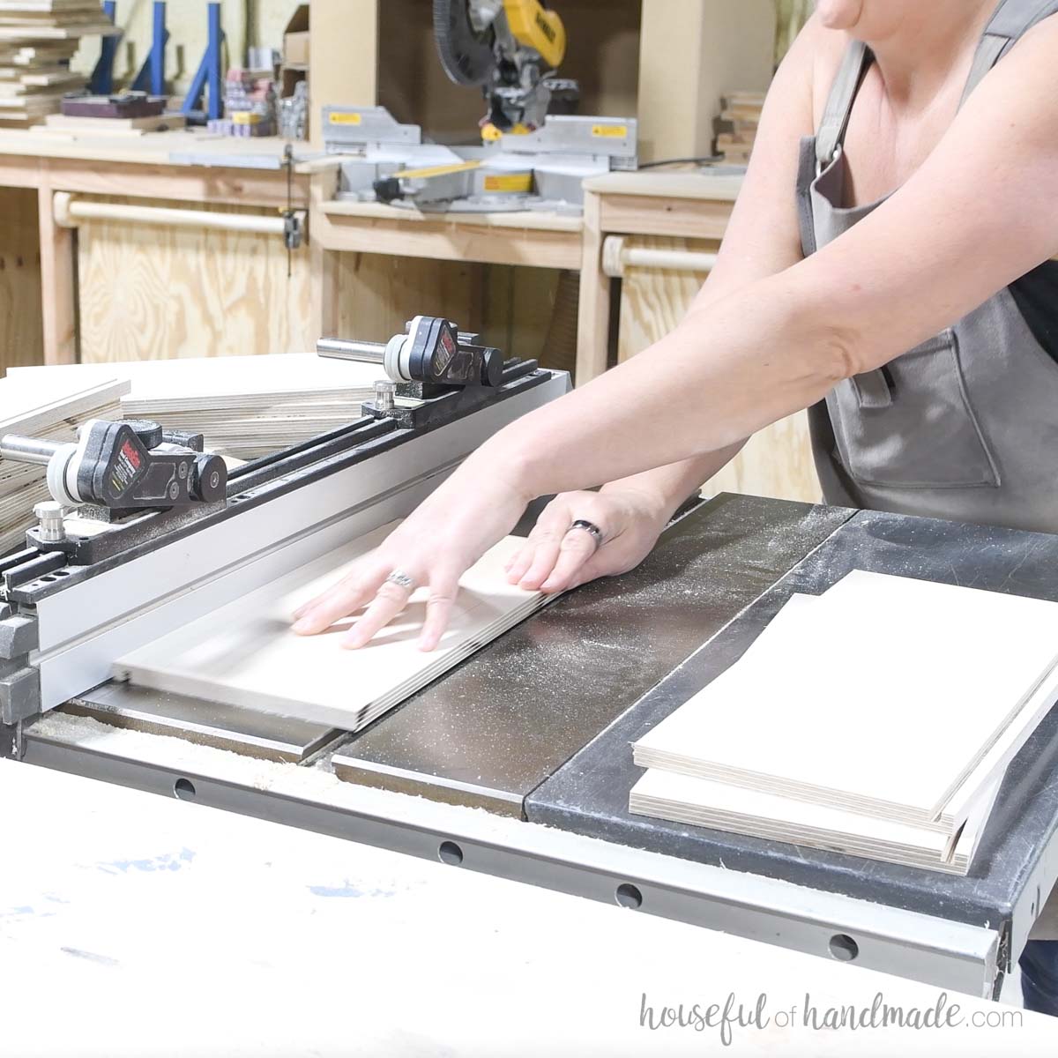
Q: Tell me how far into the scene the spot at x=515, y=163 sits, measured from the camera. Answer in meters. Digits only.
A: 3.758
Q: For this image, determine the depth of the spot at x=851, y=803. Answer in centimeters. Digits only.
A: 149.3
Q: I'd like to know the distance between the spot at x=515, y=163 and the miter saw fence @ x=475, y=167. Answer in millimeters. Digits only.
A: 151
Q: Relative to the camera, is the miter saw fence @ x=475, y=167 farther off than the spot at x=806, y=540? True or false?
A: True
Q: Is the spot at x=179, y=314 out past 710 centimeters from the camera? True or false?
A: False
